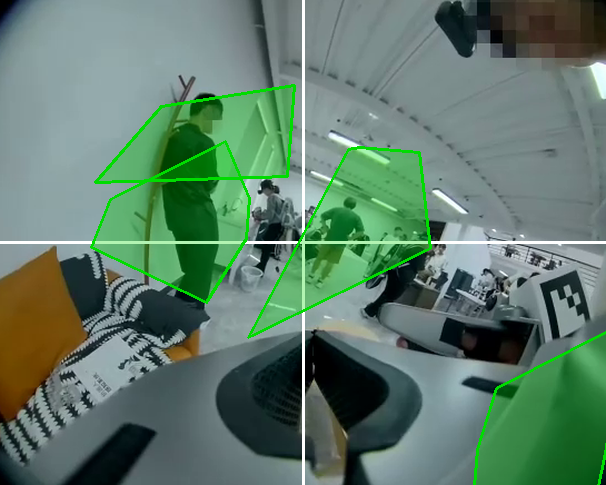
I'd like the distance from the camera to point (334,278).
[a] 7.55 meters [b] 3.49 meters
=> [b] 3.49 meters
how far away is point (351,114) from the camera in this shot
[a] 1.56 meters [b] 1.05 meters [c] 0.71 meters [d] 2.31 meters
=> [d] 2.31 meters
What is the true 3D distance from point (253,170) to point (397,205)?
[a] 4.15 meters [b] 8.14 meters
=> [a] 4.15 meters
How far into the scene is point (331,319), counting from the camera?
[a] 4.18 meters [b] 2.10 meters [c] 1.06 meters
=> [b] 2.10 meters
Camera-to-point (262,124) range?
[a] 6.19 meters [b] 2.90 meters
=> [b] 2.90 meters
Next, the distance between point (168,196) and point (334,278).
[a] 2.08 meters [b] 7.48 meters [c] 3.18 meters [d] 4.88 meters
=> [c] 3.18 meters
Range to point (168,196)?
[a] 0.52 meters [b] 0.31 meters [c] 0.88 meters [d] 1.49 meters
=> [c] 0.88 meters
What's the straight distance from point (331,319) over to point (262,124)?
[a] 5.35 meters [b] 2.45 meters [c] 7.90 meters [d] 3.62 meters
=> [d] 3.62 meters
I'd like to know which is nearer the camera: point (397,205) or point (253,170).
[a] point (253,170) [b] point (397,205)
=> [a] point (253,170)
